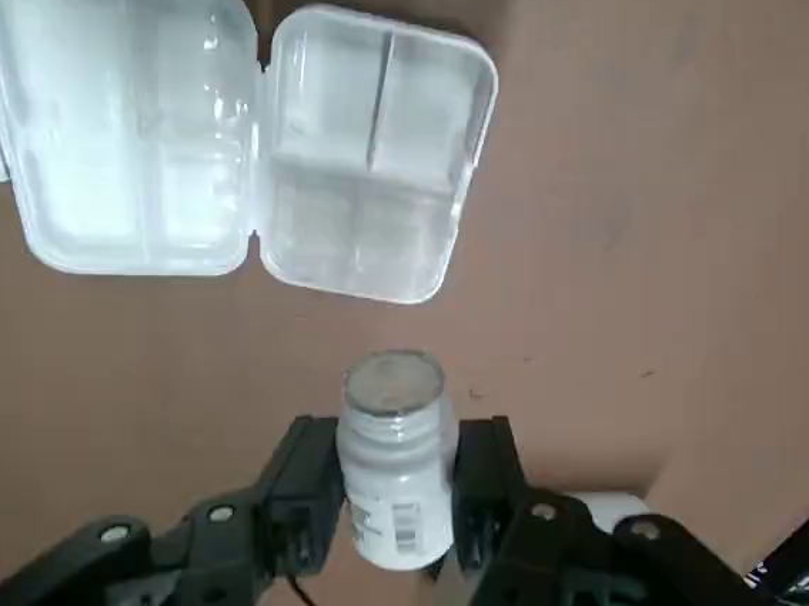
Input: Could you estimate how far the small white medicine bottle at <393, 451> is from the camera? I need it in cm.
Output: 11.5 cm
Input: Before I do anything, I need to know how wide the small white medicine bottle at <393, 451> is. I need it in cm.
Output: 2.5 cm
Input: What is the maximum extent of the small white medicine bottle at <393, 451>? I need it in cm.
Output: 5.3 cm
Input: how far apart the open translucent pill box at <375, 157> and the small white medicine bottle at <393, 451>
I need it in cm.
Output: 11.9 cm
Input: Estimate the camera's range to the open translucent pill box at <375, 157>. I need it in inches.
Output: 8.0 in
